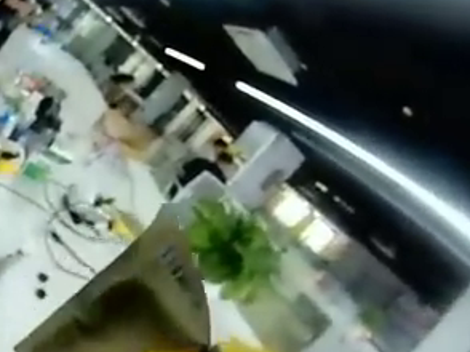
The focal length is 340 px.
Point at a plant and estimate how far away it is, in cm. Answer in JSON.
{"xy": [231, 242], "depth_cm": 90.2}
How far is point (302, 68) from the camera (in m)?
3.787
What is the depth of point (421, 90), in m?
2.436
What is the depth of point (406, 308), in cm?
453.7
